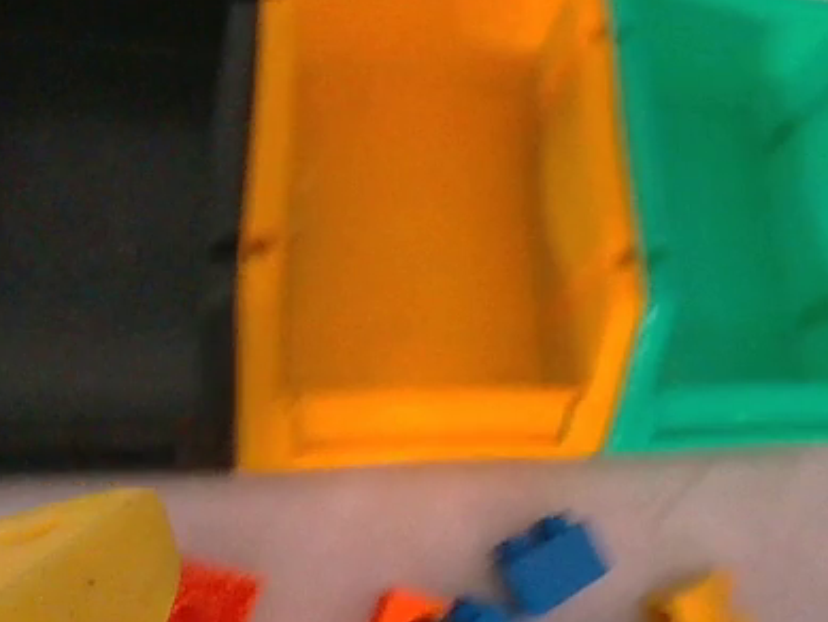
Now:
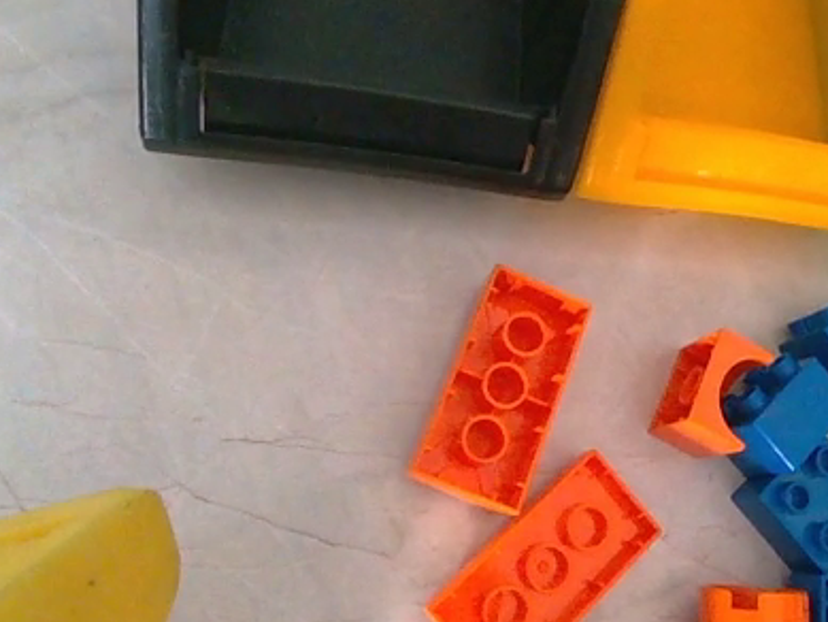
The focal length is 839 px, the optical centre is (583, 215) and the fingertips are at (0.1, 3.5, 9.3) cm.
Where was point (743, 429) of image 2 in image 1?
out of view
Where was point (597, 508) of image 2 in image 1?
out of view
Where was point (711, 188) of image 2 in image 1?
[380, 444]
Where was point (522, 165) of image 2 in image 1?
[175, 457]
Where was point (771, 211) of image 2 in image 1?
[450, 453]
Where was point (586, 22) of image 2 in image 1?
[200, 332]
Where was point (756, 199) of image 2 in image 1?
[430, 446]
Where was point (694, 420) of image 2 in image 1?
out of view
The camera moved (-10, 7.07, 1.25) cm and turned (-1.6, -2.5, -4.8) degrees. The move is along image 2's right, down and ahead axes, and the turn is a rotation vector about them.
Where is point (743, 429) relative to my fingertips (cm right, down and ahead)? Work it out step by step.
Match in image 1: out of view, so can't triangulate
Depth ≈ 25.0 cm
Right of the camera = (x − centre x) × depth ÷ focal length = (743 − 583) × 25.0 ÷ 839 = 4.8 cm
Down from the camera = (y − centre y) × depth ÷ focal length = (429 − 215) × 25.0 ÷ 839 = 6.4 cm
Offset = (right, down, depth) − fingertips = (4.8, 6.4, 25.0) − (0.1, 3.5, 9.3) = (4.7, 2.9, 15.7) cm
Between the fingers? no
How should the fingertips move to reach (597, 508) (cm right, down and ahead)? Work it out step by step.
Match in image 1: out of view, so can't triangulate
Depth ≈ 24.3 cm
Right of the camera = (x − centre x) × depth ÷ focal length = (597 − 583) × 24.3 ÷ 839 = 0.4 cm
Down from the camera = (y − centre y) × depth ÷ focal length = (508 − 215) × 24.3 ÷ 839 = 8.5 cm
Offset = (right, down, depth) − fingertips = (0.4, 8.5, 24.3) − (0.1, 3.5, 9.3) = (0.3, 5.0, 15.0) cm
Between the fingers? no
